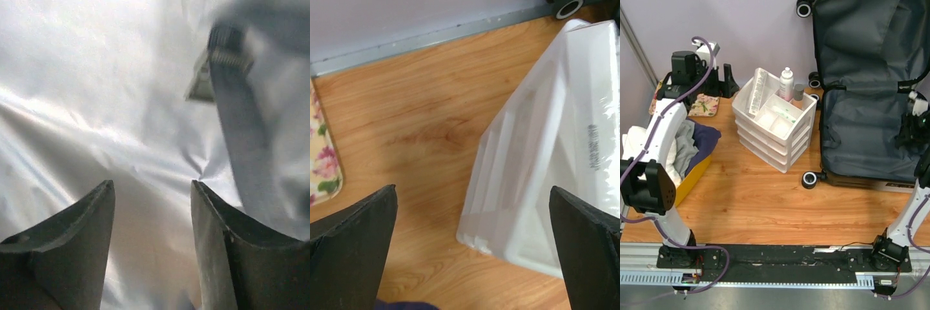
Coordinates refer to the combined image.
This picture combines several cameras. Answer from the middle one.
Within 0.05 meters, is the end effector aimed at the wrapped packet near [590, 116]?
No.
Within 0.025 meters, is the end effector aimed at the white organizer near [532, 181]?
No.
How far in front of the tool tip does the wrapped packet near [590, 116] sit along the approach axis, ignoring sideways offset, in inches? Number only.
1.8
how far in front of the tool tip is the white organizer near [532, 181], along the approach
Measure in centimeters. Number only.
1.6
